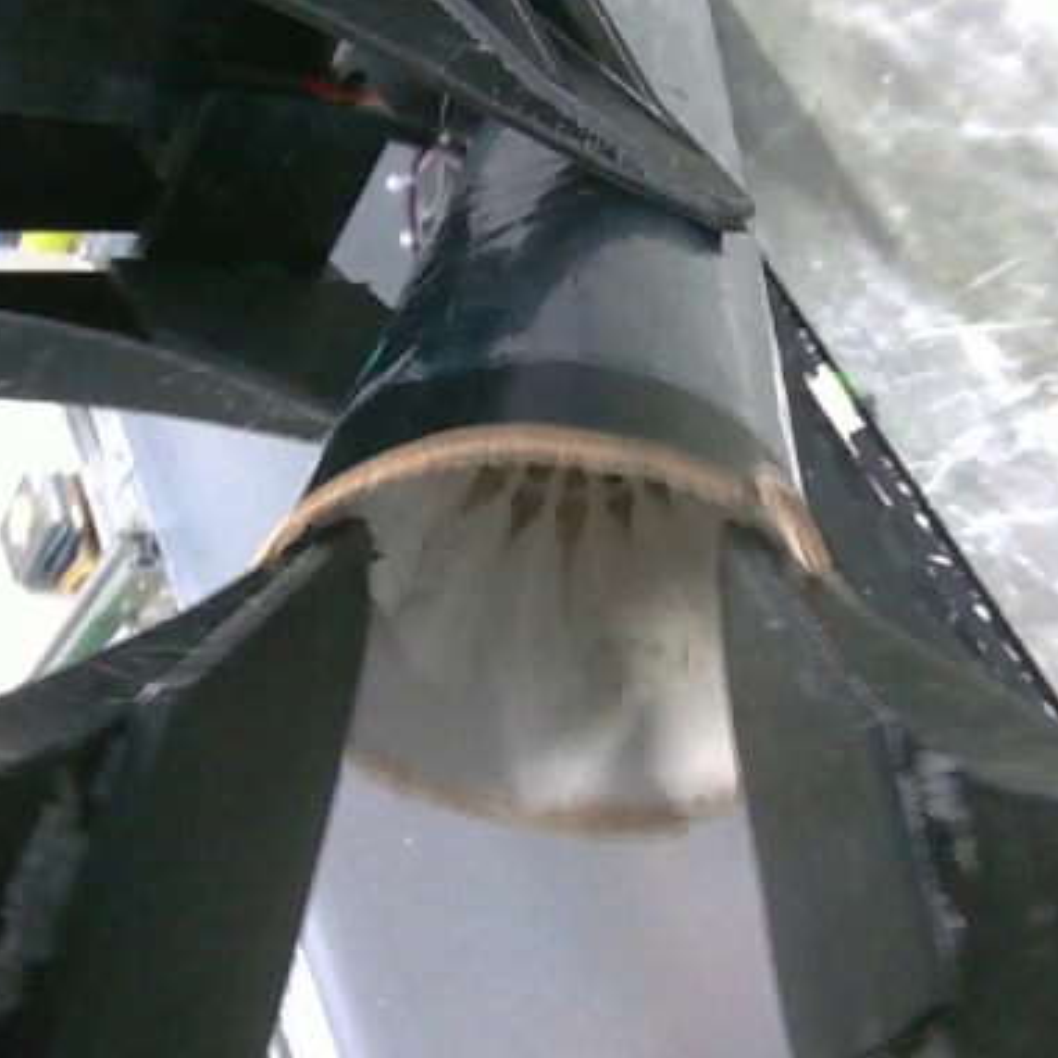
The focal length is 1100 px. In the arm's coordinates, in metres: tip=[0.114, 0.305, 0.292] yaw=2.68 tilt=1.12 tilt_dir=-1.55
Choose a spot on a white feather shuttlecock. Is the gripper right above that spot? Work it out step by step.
White feather shuttlecock: pixel (545, 681)
Spot straight below the gripper: (606, 541)
Offset right in the image ≈ 0.000 m
Offset up in the image ≈ -0.019 m
Image right, in the arm's axes = (cos(yaw), sin(yaw)) = (cos(2.68), sin(2.68)) = (-0.895, 0.445)
Image up, in the arm's axes = (-sin(yaw), cos(yaw)) = (-0.445, -0.895)
Move = offset right × image right + offset up × image up = 0.000 × (-0.895, 0.445) + (-0.019) × (-0.445, -0.895) = (0.008, 0.017) m
New position = tip + move = (0.114, 0.305) + (0.008, 0.017) = (0.122, 0.322) m
Distance to move = √(0.008² + 0.017²) = 0.019 m
Lined up (within 0.02 m)? 0.019 < 0.02, so yes
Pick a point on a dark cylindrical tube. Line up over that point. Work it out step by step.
Dark cylindrical tube: pixel (559, 429)
Spot straight below the gripper: (606, 541)
Offset right in the image ≈ 0.028 m, ignoring height (the point only appears left of the landing spot because of the viewpoint)
Offset up in the image ≈ 0.015 m
Image right, in the arm's axes = (cos(yaw), sin(yaw)) = (cos(2.68), sin(2.68)) = (-0.895, 0.445)
Image up, in the arm's axes = (-sin(yaw), cos(yaw)) = (-0.445, -0.895)
Move = offset right × image right + offset up × image up = 0.028 × (-0.895, 0.445) + 0.015 × (-0.445, -0.895) = (-0.032, -0.001) m
New position = tip + move = (0.114, 0.305) + (-0.032, -0.001) = (0.082, 0.304) m
Distance to move = √((-0.032)² + (-0.001)²) = 0.032 m
Lined up before the move (within 0.02 m)? 0.032 ≥ 0.02, so no
